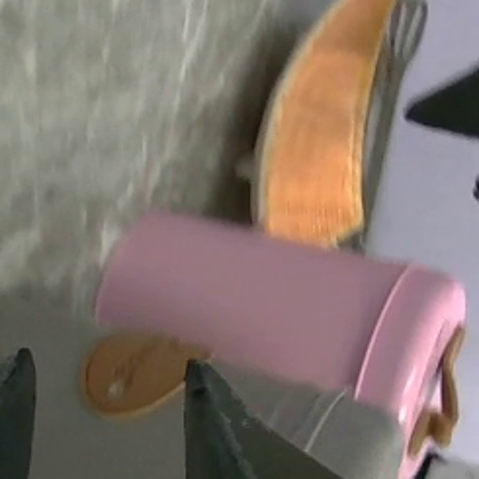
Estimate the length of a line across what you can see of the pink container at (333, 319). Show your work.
Physical size ≈ 17.0 cm
Opposite edges: (136, 225), (440, 389)
Size in pixels = √((440 − 136)² + (389 − 225)²) = 345 px
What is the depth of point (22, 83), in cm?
30.5
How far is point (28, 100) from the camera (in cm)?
31.1
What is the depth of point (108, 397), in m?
0.258
